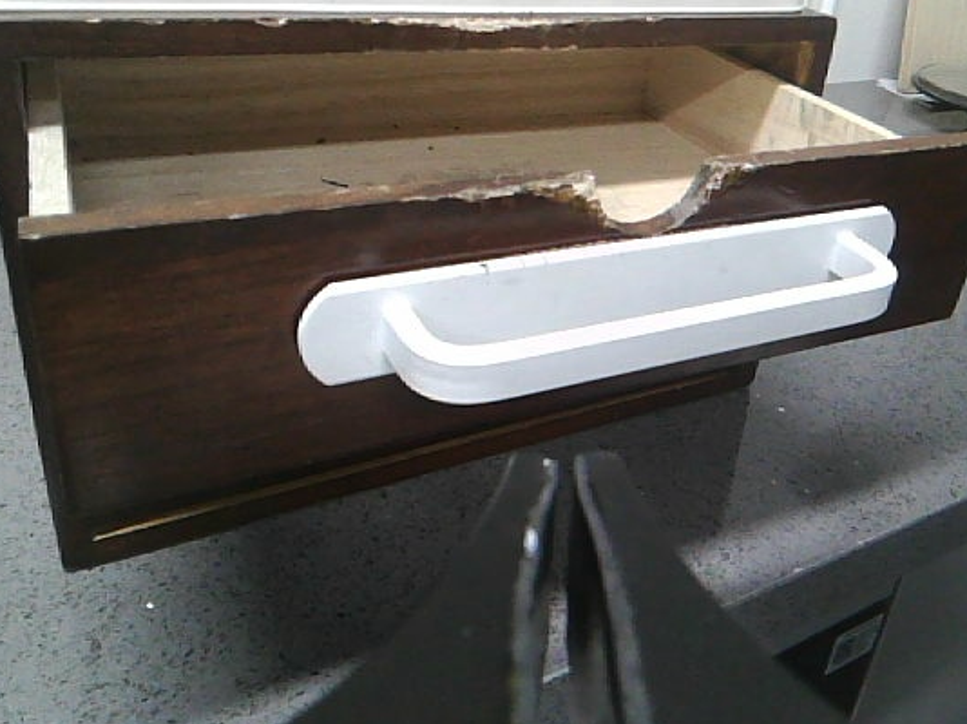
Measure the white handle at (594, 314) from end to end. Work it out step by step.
True span ~ 18.0 cm
Edges: (304, 358), (895, 270)
Span in pixels = sqrt((895 - 304)**2 + (358 - 270)**2) = 598 px
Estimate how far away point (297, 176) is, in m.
0.39
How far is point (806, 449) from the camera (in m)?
0.47
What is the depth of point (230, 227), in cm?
21.0
